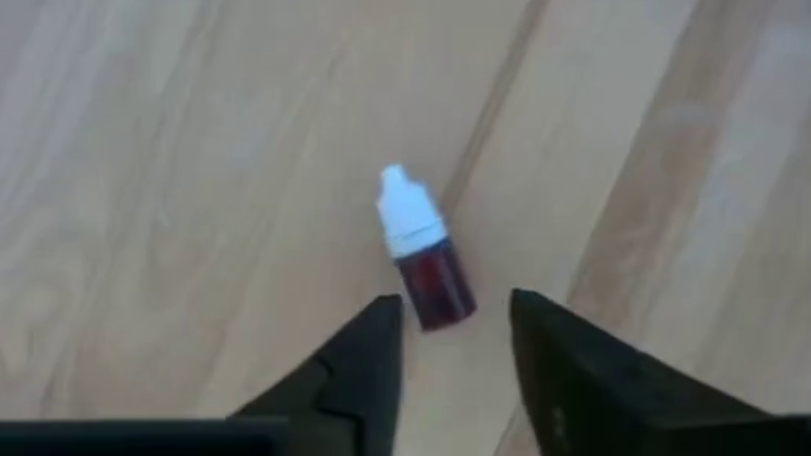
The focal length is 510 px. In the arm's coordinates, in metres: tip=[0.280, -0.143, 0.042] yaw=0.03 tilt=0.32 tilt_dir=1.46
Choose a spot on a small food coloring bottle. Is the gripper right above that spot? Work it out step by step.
Small food coloring bottle: pixel (423, 254)
Going straight down, the gripper lands at: (434, 275)
Error right in the image ~ -0.003 m
Error up in the image ~ 0.006 m
Image right, in the arm's axes = (cos(yaw), sin(yaw)) = (cos(0.03), sin(0.03)) = (1.000, 0.030)
Image up, in the arm's axes = (-sin(yaw), cos(yaw)) = (-0.030, 1.000)
Move = error right * image right + error up * image up = -0.003 * (1.000, 0.030) + 0.006 * (-0.030, 1.000) = (-0.003, 0.006) m
New position = tip + move = (0.280, -0.143) + (-0.003, 0.006) = (0.277, -0.137) m
Distance to move = sqrt((-0.003)**2 + 0.006**2) = 0.007 m
Lined up (within 0.02 m)? 0.007 < 0.02, so yes
